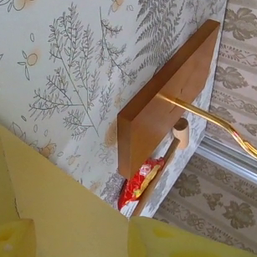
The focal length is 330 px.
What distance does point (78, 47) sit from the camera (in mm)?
232

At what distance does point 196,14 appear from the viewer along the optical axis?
411 millimetres

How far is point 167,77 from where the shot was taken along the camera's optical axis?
38.4 cm

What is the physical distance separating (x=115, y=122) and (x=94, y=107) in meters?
0.061

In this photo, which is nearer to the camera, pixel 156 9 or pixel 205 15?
pixel 156 9

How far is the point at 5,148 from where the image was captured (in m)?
0.116

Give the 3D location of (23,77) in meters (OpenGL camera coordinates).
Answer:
(-0.066, 0.032, -0.197)

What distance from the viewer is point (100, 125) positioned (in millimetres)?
325

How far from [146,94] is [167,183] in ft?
1.422

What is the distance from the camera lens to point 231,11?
20.70 inches

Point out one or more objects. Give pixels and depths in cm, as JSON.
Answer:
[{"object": "small red-yellow packet", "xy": [141, 180], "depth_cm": 47.2}]

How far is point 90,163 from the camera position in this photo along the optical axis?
1.142ft

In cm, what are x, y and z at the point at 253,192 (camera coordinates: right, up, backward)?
(30.2, -15.5, -85.9)

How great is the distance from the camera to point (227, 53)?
0.607 m

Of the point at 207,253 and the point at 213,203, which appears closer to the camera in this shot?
the point at 207,253

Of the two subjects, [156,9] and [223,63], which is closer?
[156,9]

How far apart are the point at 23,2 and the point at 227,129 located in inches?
12.28

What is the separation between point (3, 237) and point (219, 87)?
0.669 metres
